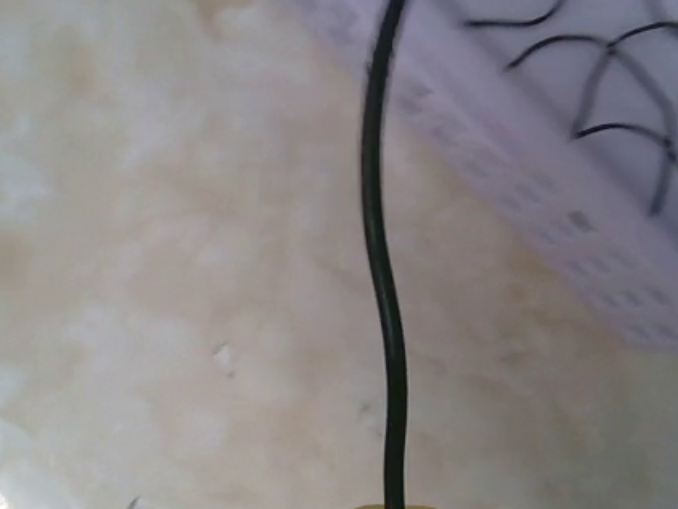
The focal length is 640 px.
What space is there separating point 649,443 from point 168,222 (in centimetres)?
18.4

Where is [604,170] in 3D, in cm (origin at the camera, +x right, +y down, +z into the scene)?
(9.8, -3.1, 22.9)

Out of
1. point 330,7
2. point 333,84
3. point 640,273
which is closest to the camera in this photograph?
point 640,273

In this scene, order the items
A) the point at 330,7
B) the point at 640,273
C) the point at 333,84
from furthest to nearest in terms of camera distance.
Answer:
the point at 333,84
the point at 330,7
the point at 640,273

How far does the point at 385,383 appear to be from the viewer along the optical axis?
8.24 inches

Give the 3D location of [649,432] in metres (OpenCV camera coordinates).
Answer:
(0.112, 0.064, 0.216)

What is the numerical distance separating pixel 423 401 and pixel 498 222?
68 millimetres

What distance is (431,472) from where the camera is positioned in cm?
20.6

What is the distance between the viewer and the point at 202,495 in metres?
0.198

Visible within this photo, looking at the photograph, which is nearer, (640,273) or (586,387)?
(640,273)

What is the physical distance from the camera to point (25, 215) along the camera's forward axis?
0.207 metres

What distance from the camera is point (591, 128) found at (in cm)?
23.1

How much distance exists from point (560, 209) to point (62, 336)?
0.507 feet

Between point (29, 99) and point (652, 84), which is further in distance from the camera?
point (652, 84)

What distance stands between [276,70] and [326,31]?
0.022m

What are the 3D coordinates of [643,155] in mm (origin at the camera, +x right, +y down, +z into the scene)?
(114, -37, 232)

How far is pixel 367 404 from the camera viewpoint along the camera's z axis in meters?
0.208

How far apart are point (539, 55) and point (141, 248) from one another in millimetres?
156

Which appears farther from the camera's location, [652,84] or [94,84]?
[652,84]

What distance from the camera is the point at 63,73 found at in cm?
21.5

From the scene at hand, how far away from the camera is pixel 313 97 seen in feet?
0.730

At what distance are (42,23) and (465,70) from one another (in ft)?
0.481

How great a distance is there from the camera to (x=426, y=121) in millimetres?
207
